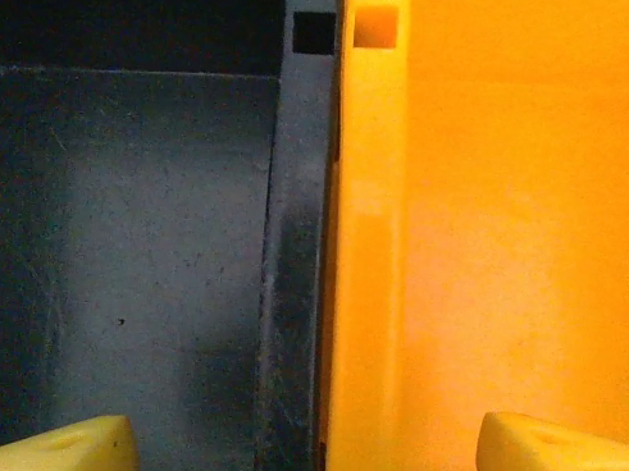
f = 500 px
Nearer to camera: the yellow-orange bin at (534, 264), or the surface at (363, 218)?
That's the surface at (363, 218).
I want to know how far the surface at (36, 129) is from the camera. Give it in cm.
It's about 15.6 cm away.
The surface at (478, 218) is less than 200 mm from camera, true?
Yes
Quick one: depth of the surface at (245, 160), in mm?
It's 157 mm away.
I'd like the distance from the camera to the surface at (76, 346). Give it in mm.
Roughly 151 mm from the viewpoint.
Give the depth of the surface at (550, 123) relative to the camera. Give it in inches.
6.1 in, roughly.
